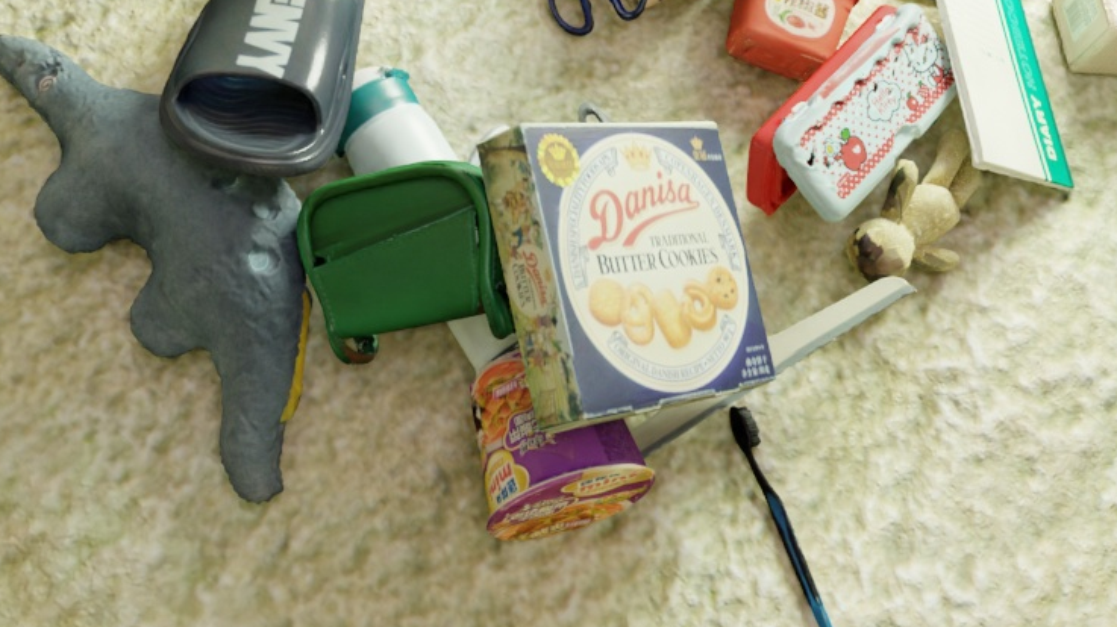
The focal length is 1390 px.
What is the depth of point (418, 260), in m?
0.83
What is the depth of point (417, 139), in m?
0.90
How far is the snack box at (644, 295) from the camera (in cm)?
87.2
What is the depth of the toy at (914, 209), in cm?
105.7
